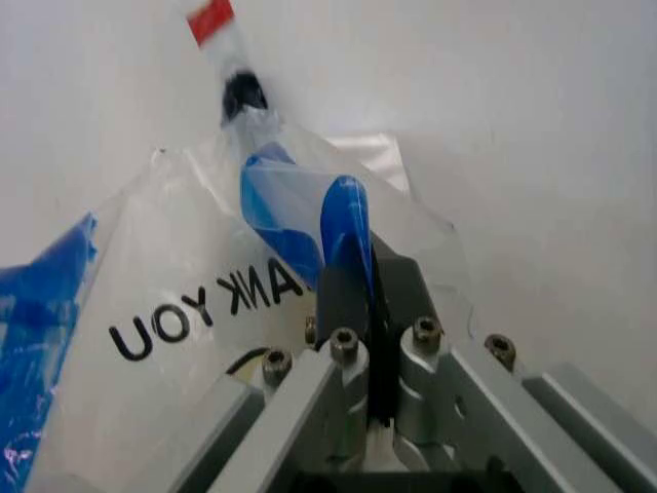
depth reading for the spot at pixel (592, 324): 41 centimetres
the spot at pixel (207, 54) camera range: 37 centimetres
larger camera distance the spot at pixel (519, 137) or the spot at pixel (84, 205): The spot at pixel (84, 205)
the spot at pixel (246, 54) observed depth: 37 centimetres
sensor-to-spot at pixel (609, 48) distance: 33 centimetres
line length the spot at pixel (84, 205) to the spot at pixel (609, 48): 63 centimetres
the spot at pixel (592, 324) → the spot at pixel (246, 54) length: 48 centimetres
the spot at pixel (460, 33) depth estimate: 34 centimetres
